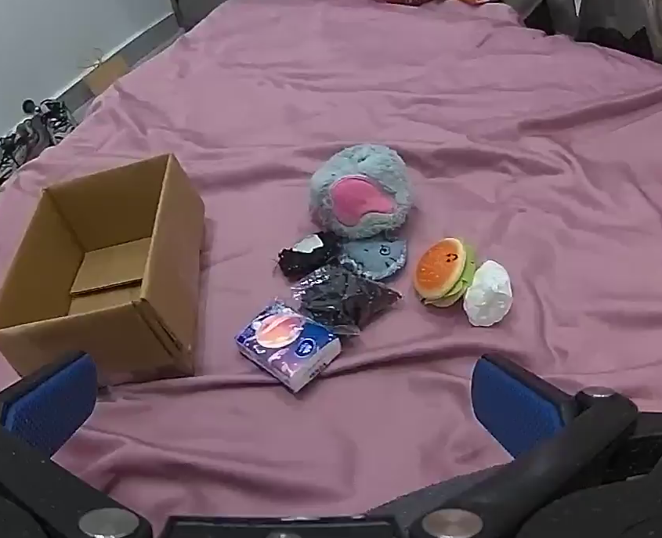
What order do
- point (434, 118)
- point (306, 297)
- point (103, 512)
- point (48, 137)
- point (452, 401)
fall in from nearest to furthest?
point (103, 512)
point (452, 401)
point (306, 297)
point (434, 118)
point (48, 137)

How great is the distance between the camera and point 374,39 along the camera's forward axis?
2.355 feet

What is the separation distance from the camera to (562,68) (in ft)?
1.989

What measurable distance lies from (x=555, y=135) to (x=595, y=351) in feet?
0.784

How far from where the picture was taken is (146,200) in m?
0.534

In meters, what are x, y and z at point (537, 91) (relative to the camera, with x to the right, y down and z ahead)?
(0.229, -0.189, 0.593)

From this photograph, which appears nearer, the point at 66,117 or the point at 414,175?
the point at 414,175

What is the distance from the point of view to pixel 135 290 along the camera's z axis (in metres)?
0.519

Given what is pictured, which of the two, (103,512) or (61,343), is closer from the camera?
(103,512)

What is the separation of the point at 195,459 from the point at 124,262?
23.4 cm

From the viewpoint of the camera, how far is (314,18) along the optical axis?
0.781m

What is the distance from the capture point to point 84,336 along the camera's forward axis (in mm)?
394

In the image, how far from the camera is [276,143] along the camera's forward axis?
0.618m

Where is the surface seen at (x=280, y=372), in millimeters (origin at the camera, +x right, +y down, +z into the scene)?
(-35, 73, 408)

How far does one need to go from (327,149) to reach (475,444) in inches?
12.78

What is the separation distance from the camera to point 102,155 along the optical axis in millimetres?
670

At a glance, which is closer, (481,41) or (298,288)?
(298,288)

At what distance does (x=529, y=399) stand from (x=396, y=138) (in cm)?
49.5

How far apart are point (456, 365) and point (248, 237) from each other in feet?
0.752

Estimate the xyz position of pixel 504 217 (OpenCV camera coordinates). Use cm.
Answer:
(15.0, -4.3, 49.1)

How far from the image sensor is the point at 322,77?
2.246 feet

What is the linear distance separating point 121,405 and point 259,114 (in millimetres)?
372

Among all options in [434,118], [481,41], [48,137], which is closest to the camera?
[434,118]
